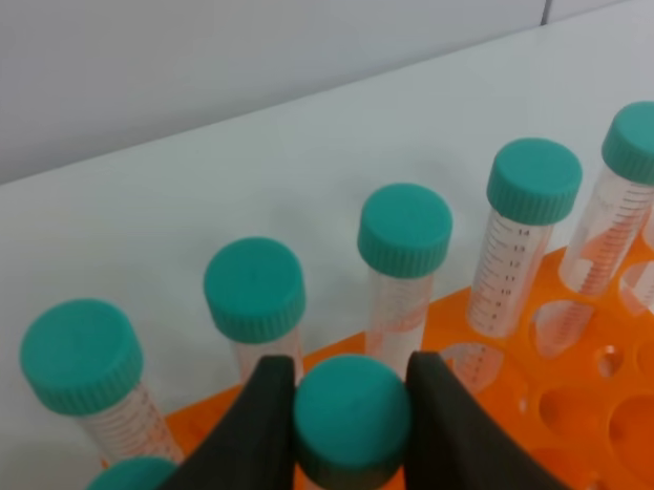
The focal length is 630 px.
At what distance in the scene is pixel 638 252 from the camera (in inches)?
10.44

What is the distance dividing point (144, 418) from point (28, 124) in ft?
0.782

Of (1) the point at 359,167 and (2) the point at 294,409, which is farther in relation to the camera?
(1) the point at 359,167

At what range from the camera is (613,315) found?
0.257 m

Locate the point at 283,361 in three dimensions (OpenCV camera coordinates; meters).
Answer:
(-0.008, 0.021, 0.116)

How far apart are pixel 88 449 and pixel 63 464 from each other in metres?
0.010

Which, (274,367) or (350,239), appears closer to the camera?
(274,367)

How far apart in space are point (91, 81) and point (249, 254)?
230 millimetres

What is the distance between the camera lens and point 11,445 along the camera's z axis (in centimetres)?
26.1

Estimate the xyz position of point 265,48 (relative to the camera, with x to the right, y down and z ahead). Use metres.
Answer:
(-0.037, -0.118, 0.387)

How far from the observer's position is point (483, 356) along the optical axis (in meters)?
0.255

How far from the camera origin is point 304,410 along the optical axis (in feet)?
0.347

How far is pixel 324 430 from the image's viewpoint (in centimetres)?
10.3

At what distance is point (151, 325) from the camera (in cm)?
30.2

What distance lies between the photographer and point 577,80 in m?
0.436

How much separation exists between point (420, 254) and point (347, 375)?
0.073 meters

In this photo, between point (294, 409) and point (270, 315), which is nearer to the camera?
point (294, 409)

